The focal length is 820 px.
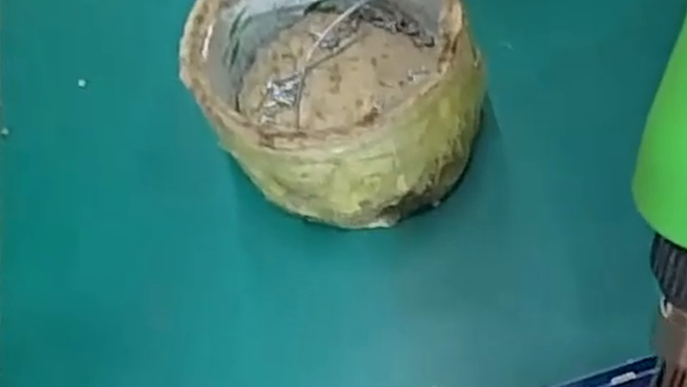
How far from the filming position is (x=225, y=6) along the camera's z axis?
0.263 meters

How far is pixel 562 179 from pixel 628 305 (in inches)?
1.80

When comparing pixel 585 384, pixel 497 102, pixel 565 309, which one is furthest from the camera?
pixel 497 102

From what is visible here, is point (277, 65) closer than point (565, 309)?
No

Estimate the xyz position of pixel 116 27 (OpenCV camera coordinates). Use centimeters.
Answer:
(-8.7, -6.4, 33.6)

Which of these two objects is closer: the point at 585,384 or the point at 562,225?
the point at 585,384

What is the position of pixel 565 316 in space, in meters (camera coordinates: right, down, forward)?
(0.066, 0.036, 0.237)

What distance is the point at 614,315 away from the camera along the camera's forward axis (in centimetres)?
23.4

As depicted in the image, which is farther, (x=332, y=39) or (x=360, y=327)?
(x=332, y=39)

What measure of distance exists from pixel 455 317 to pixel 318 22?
0.114 meters

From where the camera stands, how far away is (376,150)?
22.8 centimetres

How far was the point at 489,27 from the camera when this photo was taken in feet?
0.940

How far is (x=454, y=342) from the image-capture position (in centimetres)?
24.0

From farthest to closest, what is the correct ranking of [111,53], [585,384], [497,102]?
1. [111,53]
2. [497,102]
3. [585,384]

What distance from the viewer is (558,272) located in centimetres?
24.4

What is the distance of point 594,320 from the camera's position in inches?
9.23

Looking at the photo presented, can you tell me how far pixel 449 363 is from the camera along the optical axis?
23.8 cm

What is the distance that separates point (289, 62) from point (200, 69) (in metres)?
0.049

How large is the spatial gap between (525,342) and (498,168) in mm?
57

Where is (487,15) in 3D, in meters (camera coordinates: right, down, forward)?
(0.051, -0.062, 0.288)

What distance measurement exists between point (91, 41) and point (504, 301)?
0.631ft

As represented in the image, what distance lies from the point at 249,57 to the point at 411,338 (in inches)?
4.33

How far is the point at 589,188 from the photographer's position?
0.254m
